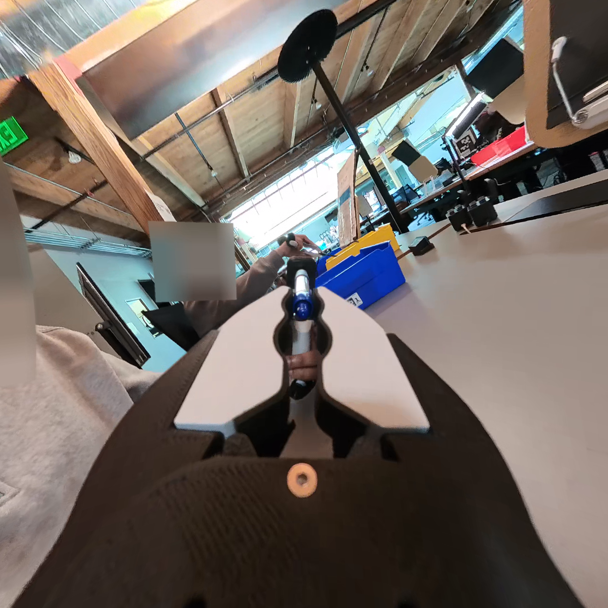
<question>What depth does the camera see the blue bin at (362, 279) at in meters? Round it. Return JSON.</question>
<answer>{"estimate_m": 0.57}</answer>
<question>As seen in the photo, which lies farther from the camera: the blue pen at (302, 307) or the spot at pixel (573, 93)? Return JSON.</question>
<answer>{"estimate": "spot at pixel (573, 93)"}</answer>
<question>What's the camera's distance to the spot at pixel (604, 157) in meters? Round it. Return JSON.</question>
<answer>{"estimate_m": 2.06}</answer>
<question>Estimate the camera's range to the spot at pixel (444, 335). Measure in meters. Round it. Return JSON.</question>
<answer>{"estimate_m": 0.32}</answer>
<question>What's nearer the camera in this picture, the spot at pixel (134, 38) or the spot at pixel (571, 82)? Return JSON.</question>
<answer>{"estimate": "spot at pixel (571, 82)"}</answer>
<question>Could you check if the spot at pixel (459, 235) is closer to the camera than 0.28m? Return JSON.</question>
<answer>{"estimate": false}</answer>
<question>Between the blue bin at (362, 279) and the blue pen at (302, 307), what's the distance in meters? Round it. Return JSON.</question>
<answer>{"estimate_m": 0.46}</answer>
